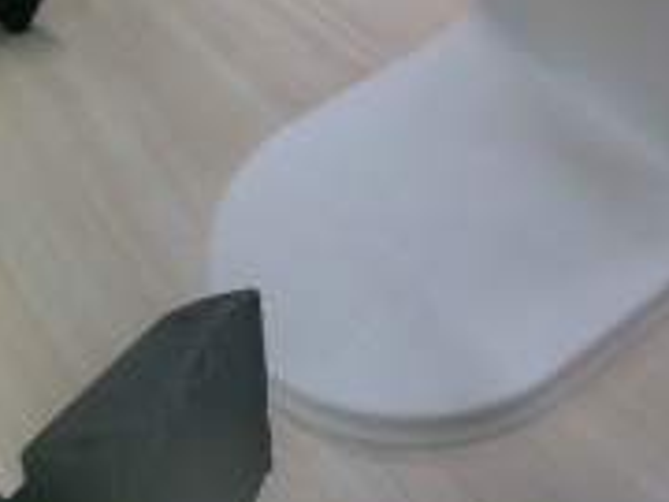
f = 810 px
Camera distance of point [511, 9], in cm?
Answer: 21.6
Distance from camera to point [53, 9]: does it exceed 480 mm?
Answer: nope
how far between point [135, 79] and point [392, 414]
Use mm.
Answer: 146
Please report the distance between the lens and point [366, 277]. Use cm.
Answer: 18.7
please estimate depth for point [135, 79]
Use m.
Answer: 0.261
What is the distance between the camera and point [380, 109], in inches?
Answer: 8.6
